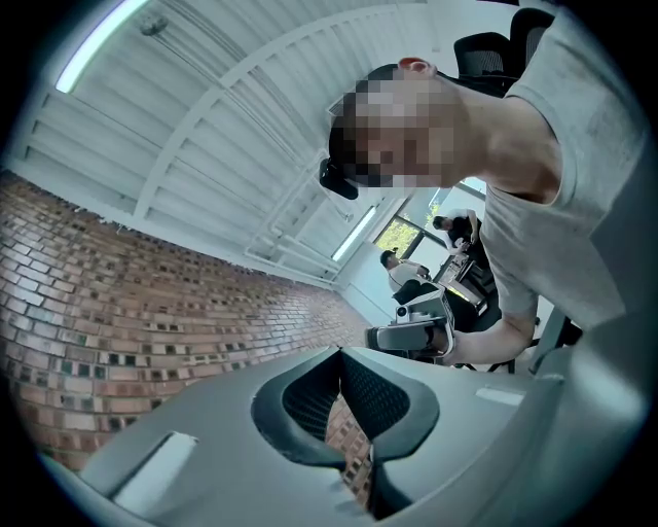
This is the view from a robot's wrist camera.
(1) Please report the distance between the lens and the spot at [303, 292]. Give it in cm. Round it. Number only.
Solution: 207
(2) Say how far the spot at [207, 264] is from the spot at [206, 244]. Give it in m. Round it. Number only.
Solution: 0.33
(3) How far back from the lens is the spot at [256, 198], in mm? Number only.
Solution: 1623
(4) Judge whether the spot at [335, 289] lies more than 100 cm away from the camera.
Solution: yes
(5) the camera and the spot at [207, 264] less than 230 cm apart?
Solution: yes
